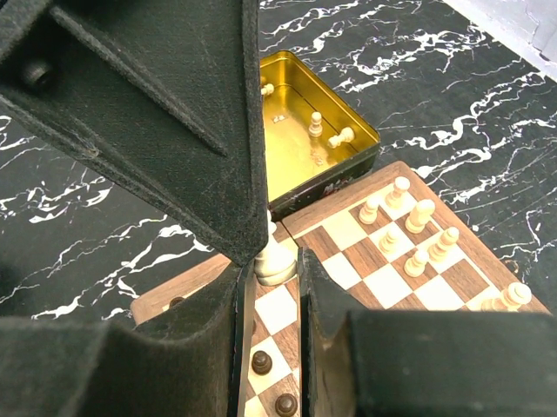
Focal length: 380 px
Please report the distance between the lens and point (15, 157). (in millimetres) 422 millimetres or so.
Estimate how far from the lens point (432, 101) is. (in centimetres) 45.8 centimetres.
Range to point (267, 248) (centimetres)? That's 13.0 centimetres.
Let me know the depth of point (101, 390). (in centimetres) I'd say 3.2 centimetres.
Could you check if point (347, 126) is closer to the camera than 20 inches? Yes
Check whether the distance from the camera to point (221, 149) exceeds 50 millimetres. Yes
